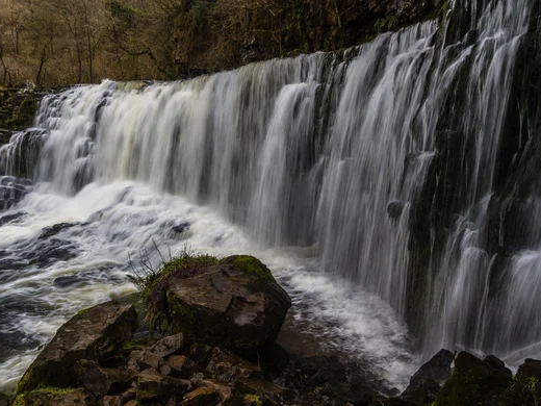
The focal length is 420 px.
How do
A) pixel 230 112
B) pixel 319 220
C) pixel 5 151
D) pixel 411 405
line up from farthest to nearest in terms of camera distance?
pixel 5 151 > pixel 230 112 > pixel 319 220 > pixel 411 405

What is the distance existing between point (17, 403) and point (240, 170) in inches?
302

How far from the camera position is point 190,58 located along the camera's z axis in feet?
63.0

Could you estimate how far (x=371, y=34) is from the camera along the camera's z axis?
35.7 feet

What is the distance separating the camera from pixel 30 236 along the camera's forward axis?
10.4 m

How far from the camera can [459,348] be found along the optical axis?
447 centimetres

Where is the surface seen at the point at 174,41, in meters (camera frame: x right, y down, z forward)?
(-4.77, -8.02, 20.64)

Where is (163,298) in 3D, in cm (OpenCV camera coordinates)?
(-122, 109, 478)

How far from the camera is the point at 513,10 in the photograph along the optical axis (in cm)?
468

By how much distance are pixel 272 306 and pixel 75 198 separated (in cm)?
1169

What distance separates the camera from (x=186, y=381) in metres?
3.41

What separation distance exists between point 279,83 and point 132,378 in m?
7.83

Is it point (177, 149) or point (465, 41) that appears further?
point (177, 149)

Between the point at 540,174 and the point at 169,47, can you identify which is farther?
the point at 169,47

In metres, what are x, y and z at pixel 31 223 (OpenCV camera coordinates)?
(-6.89, 0.59, 12.01)

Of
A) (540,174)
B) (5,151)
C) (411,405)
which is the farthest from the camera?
(5,151)

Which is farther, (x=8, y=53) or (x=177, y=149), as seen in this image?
(x=8, y=53)

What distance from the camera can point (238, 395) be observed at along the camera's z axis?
10.6ft

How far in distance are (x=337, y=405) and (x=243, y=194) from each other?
722cm

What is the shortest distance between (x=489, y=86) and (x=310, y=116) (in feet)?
14.6

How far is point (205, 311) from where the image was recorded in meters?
4.11

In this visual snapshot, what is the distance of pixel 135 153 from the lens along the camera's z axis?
13.8 meters

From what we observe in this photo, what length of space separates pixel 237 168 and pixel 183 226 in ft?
6.56
